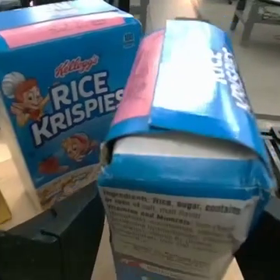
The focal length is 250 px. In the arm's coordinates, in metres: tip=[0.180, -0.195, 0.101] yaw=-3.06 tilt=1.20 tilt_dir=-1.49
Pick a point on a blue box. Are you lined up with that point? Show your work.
Blue box: pixel (184, 155)
Going straight down, the gripper lands at: (163, 182)
Offset right in the picture: about -0.001 m
Offset up in the picture: about -0.029 m (as if seen from straight overhead; perspective puts the point's pixel above the landing spot)
Picture right, in the arm's axes = (cos(yaw), sin(yaw)) = (cos(-3.06), sin(-3.06)) = (-0.997, -0.082)
Picture up, in the arm's axes = (-sin(yaw), cos(yaw)) = (0.082, -0.997)
Move = offset right * picture right + offset up * picture up = -0.001 * (-0.997, -0.082) + (-0.029) * (0.082, -0.997) = (-0.001, 0.029) m
Target = tip + move = (0.180, -0.195) + (-0.001, 0.029) = (0.179, -0.166) m
Distance to move = sqrt((-0.001)^2 + 0.029^2) = 0.029 m
Lined up (within 0.02 m)? 0.029 >= 0.02, so no
